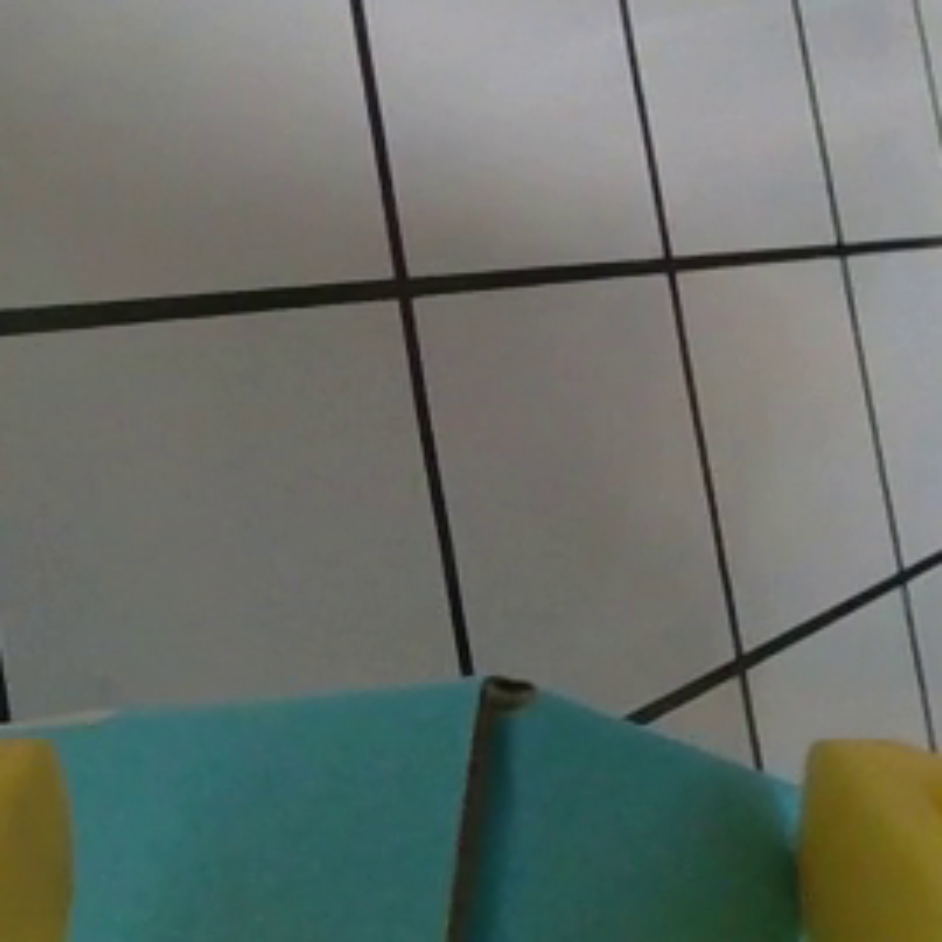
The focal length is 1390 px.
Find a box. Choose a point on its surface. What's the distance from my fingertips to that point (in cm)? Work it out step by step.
Where the fingertips would meet: at (424, 802), depth ~ 9.4 cm
Box: at (474, 905), depth ~ 7.7 cm
Ahead = object depth - fingertip depth = 7.7 - 9.4 = -1.7 cm
Right of the fingertips ~ 0.3 cm
Down from the fingertips ~ 0.0 cm
Total distance = sqrt(ahead**2 + right**2 + down**2) = sqrt((-1.7)**2 + 0.3**2 + 0.0**2) = 1.7 cm
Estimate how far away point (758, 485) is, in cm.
36.3
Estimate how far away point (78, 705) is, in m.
0.206
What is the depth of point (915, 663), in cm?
41.3
